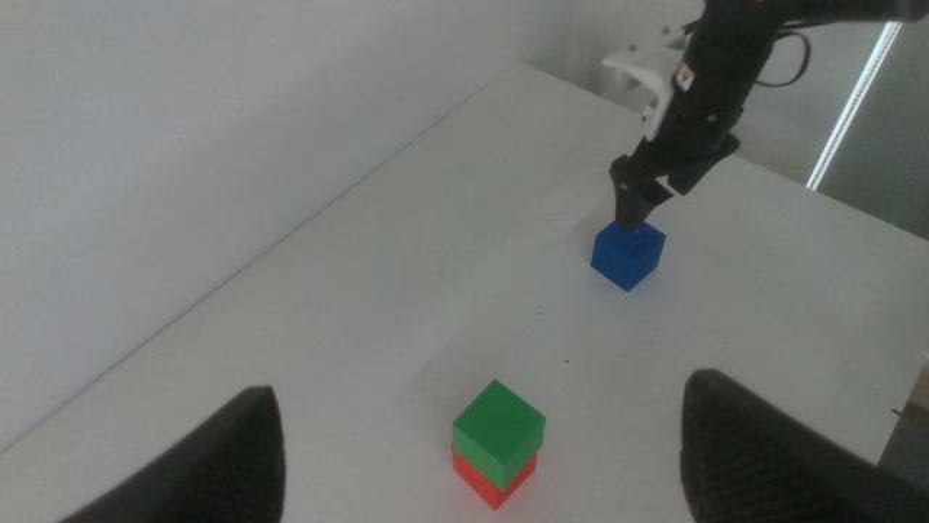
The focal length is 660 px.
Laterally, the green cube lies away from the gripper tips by 2 cm to the right.
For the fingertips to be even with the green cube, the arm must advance 30 cm.
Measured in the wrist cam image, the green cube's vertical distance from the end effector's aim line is 22 cm down.
